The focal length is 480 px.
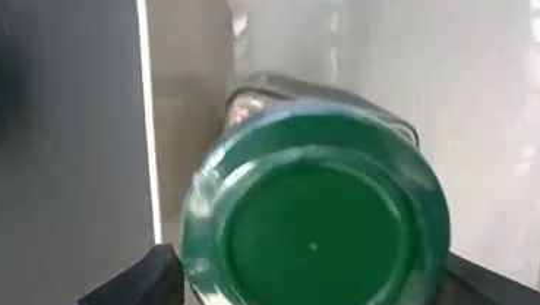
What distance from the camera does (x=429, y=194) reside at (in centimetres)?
8.3

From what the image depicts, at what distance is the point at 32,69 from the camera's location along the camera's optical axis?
0.628 feet

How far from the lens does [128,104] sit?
19.3 centimetres

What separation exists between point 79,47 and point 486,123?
0.16 m

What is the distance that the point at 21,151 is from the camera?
19.8 cm

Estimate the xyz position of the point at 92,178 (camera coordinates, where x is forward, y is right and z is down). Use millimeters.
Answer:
(200, -76, 11)

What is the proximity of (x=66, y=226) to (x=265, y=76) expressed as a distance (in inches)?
4.30

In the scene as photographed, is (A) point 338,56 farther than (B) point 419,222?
Yes

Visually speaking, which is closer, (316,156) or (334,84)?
(316,156)

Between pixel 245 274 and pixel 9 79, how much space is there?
15.8 centimetres

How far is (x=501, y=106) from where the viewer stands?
0.18 metres

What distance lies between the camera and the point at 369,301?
3.34 inches

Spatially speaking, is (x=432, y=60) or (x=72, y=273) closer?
(x=432, y=60)

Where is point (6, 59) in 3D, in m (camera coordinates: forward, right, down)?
(0.191, -0.107, -0.038)

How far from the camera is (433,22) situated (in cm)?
17.9

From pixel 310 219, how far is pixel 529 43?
141 mm

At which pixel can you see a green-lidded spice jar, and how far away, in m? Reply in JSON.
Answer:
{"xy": [315, 241], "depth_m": 0.083}

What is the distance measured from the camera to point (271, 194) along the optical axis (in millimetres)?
82
